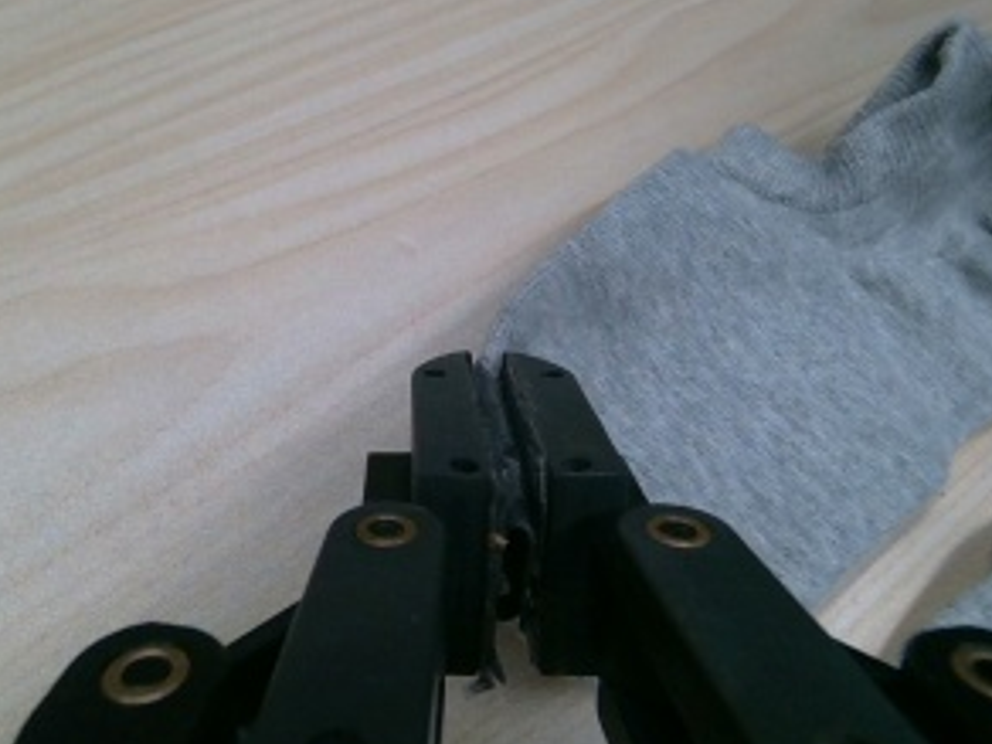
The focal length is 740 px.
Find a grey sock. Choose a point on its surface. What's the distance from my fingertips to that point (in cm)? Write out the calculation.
Where the fingertips would meet: pixel (487, 429), depth ≈ 11.4 cm
Grey sock: pixel (803, 310), depth ≈ 14.8 cm
Forward = object depth − fingertip depth = 14.8 − 11.4 = 3.4 cm
Right of the fingertips ≈ 6.7 cm
Down from the fingertips ≈ -2.2 cm
Total distance = √(forward² + right² + down²) = √(3.4² + 6.7² + (-2.2)²) = 7.8 cm
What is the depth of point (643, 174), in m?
0.158
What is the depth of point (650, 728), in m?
0.067
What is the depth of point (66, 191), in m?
0.146
